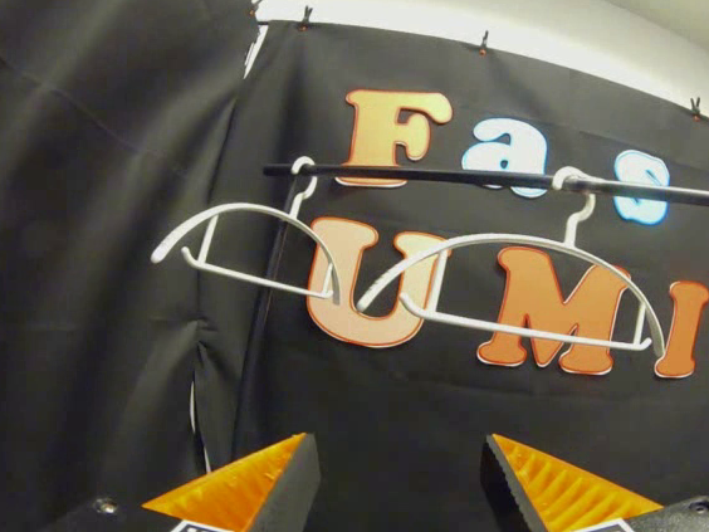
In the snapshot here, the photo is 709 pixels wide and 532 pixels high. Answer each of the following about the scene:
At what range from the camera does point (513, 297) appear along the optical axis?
2.722 feet

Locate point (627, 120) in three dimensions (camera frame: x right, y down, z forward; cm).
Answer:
(73.8, -45.3, 84.4)

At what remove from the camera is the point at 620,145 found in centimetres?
84.7

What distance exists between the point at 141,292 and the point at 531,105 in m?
1.062

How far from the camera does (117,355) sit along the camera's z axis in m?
0.717

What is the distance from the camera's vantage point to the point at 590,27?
1380mm

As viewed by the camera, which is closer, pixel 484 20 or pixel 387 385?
pixel 387 385

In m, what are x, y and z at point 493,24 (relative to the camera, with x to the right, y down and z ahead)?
(0.597, -1.252, 1.441)

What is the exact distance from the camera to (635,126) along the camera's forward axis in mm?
837

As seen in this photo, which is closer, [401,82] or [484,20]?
[401,82]

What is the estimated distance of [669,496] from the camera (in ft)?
2.172

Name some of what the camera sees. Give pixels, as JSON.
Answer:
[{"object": "black rail", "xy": [610, 188]}]

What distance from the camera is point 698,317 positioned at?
745 mm

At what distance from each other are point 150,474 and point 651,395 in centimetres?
123.5

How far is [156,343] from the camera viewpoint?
82.6 centimetres

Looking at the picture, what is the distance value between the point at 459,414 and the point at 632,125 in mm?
974

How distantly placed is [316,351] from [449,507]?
1.877 feet

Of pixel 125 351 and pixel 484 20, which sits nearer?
pixel 125 351
